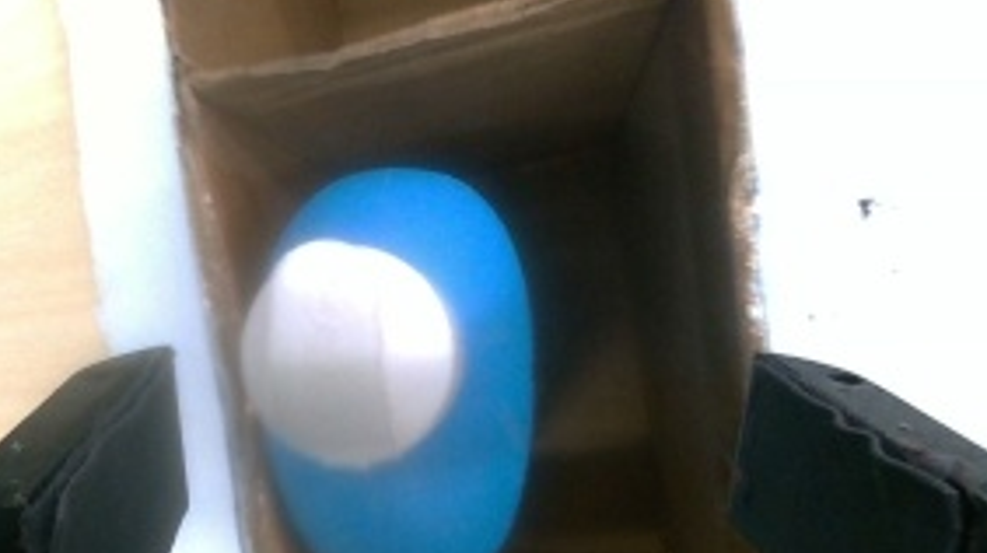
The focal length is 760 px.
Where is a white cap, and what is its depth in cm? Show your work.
Pixel: (351, 355)
Edges: (253, 306), (447, 403)
Size in pixels = √((447 - 253)² + (403 - 306)²) = 217 px
True size ≈ 3.1 cm
Distance = focal length · true size / size in pixels = 760 · 3.1 / 217 = 10.9 cm
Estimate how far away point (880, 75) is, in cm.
26.7
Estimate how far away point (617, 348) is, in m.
0.281
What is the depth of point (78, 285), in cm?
35.0
